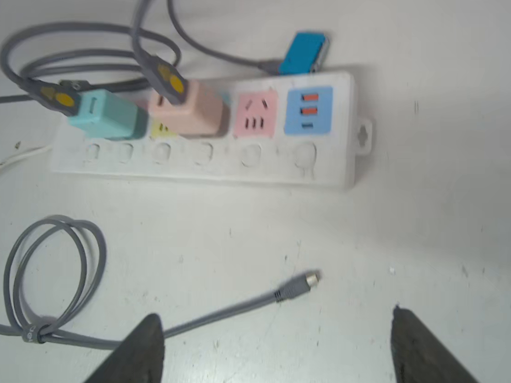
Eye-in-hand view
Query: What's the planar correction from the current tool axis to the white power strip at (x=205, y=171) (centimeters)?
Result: left: 4.6 cm, down: 3.5 cm
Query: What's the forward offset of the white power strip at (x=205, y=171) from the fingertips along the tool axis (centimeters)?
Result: ~15.1 cm
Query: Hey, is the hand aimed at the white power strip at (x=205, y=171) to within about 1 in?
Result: no
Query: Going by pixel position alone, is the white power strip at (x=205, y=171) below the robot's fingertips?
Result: no
